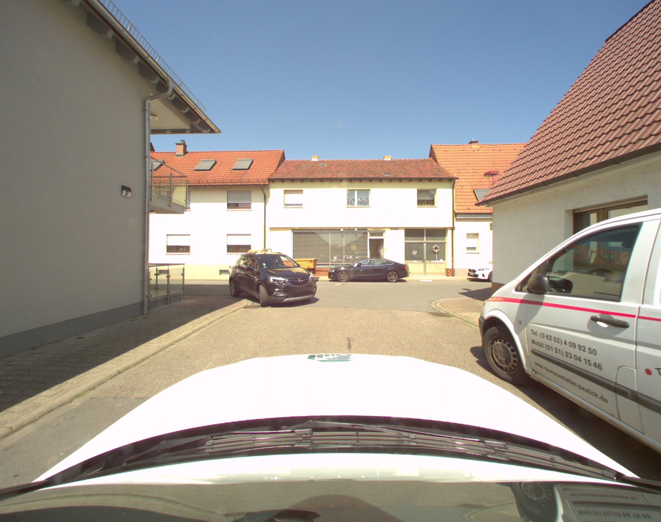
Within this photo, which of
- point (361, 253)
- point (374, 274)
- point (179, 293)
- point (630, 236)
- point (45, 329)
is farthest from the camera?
point (361, 253)

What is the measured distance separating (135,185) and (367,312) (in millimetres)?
6511

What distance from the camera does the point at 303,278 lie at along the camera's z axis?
8103 millimetres

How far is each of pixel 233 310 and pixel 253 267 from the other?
159 cm

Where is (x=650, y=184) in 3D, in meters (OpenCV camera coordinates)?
(5.08, -1.20, 4.32)

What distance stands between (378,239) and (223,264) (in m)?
10.9

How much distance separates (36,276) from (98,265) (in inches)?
44.9

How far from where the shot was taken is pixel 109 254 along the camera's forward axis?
5.67 meters

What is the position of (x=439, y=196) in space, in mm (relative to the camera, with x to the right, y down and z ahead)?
(7284, -4234, 17876)

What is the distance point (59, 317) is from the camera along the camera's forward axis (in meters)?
4.64

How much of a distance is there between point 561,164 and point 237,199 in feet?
56.2

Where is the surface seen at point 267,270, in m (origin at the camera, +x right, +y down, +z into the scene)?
(-1.93, 0.28, 8.21)

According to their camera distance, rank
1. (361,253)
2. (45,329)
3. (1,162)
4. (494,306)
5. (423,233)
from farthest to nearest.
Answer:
(361,253) > (423,233) > (45,329) > (1,162) > (494,306)

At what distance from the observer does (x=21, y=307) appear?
4.08 meters

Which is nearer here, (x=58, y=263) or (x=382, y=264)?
(x=58, y=263)

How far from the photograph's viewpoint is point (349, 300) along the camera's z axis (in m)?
8.92

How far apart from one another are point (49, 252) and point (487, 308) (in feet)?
22.8

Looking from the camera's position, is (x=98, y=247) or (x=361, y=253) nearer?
(x=98, y=247)

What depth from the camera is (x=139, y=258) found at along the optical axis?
655 cm

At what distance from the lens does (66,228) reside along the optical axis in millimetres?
4701

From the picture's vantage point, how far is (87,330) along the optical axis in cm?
523

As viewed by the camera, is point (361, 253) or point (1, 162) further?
point (361, 253)

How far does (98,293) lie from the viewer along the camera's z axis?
5.41 metres
